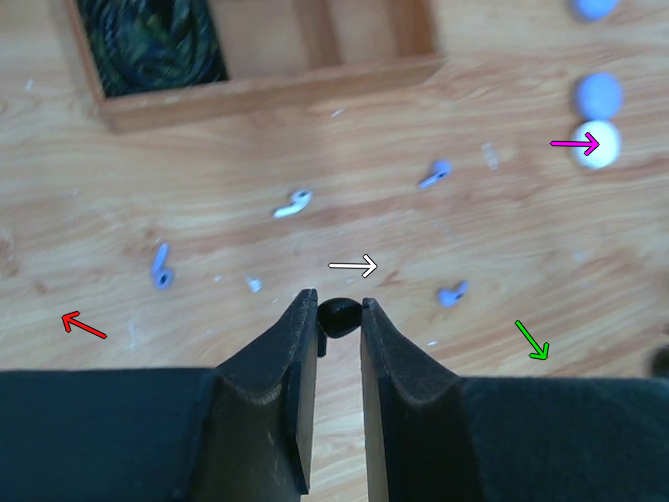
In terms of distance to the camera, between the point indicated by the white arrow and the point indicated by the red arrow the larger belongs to the point indicated by the white arrow.
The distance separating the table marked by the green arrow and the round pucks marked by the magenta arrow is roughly 22.1 centimeters.
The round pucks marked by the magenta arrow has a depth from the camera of 41.1 centimeters.
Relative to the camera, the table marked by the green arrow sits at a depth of 40.4 centimeters.
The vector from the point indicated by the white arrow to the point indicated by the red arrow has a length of 23.4 centimeters.
